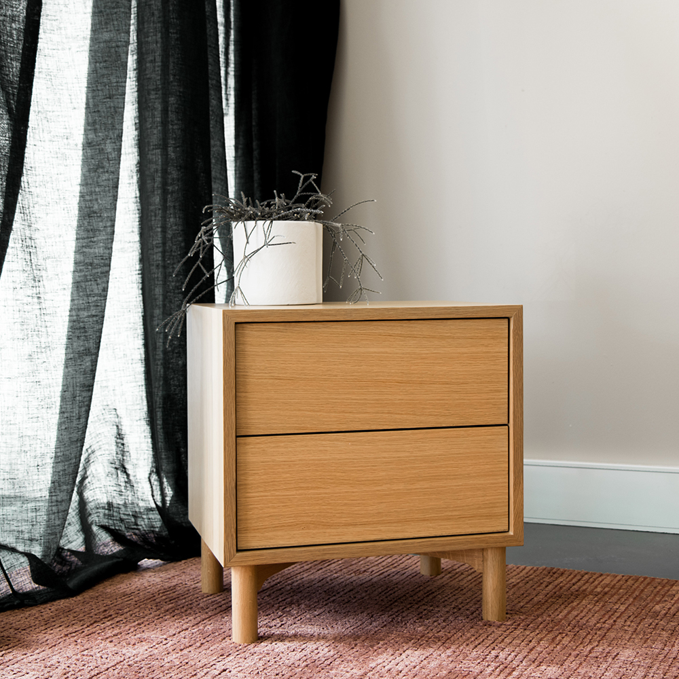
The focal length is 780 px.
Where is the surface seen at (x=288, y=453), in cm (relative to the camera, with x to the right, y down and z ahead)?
(-8, 17, 116)

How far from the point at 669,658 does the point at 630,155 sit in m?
1.13

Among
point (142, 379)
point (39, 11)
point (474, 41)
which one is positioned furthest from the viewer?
point (474, 41)

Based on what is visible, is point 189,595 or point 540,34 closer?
point 189,595

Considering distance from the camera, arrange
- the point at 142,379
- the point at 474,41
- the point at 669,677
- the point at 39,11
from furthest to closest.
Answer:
1. the point at 474,41
2. the point at 142,379
3. the point at 39,11
4. the point at 669,677

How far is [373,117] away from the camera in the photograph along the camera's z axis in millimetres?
1999

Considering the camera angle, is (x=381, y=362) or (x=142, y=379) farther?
(x=142, y=379)

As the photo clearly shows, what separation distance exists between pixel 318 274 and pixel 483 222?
0.71 m

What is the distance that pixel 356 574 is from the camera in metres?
1.49

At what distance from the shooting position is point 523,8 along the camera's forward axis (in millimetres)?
1856

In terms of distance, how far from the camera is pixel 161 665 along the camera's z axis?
1090 mm

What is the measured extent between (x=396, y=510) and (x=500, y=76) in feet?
3.84

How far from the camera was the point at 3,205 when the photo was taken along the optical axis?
49.1 inches

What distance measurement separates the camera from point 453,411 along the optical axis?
1.22 metres

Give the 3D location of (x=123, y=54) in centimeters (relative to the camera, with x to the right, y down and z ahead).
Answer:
(-40, -53, 146)

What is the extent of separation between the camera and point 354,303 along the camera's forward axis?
1339 millimetres

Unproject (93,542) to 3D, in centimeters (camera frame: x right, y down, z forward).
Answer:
(-47, 39, 149)

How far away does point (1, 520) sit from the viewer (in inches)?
52.0

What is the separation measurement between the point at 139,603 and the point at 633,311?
1.24m

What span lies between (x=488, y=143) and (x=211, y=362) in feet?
3.41

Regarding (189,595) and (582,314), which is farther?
(582,314)

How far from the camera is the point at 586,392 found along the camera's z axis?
73.0 inches

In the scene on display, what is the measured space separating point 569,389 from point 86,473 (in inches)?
43.7
